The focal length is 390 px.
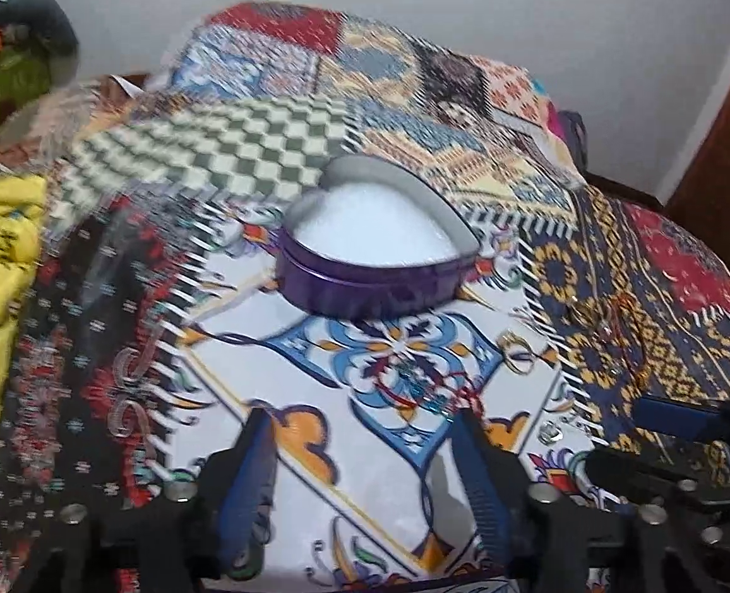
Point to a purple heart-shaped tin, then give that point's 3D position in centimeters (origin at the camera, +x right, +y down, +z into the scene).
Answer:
(382, 248), at (0.9, -2.4, 19.0)

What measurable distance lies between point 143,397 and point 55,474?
0.071 metres

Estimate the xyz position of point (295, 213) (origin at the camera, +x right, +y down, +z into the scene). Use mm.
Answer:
(-34, -40, 183)

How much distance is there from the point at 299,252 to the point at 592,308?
0.209m

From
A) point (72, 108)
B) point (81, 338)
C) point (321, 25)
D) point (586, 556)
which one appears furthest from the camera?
point (72, 108)

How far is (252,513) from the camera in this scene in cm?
8.1

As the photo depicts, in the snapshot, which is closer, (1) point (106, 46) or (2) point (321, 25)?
(2) point (321, 25)

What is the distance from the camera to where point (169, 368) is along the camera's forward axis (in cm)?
14.2

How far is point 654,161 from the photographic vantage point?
161.5 centimetres

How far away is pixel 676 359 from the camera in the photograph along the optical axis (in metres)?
0.205

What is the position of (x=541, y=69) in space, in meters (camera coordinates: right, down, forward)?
(0.733, -0.964, 1.299)

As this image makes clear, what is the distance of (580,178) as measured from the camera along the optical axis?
0.626m

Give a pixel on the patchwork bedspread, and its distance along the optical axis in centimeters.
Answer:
(249, 153), 24.2 centimeters

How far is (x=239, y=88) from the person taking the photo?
0.462m

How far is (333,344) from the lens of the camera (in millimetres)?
169

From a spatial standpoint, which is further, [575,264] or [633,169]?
[633,169]

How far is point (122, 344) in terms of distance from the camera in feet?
0.516

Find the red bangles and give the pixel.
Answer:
(426,380)

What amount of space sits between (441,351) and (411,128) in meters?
0.190

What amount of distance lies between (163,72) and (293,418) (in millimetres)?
545
